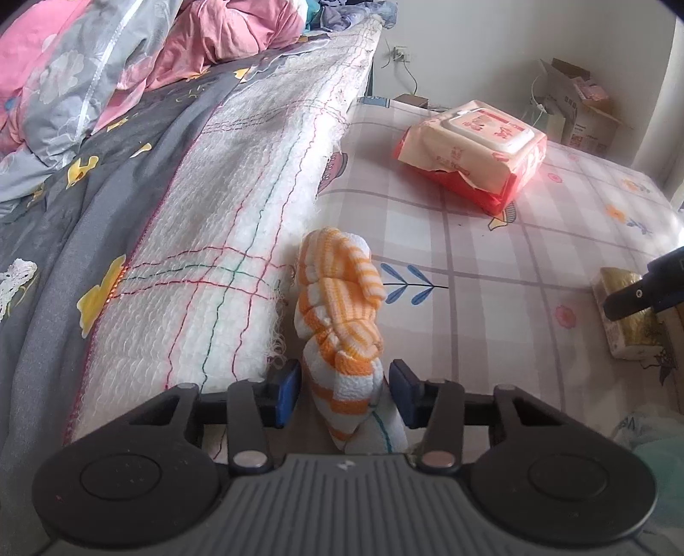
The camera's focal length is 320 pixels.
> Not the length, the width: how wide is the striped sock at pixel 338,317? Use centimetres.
4.1 centimetres
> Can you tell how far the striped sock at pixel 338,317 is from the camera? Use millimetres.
150 millimetres
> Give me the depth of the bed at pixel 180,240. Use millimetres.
176 millimetres
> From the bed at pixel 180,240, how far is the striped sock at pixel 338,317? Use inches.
4.4 inches
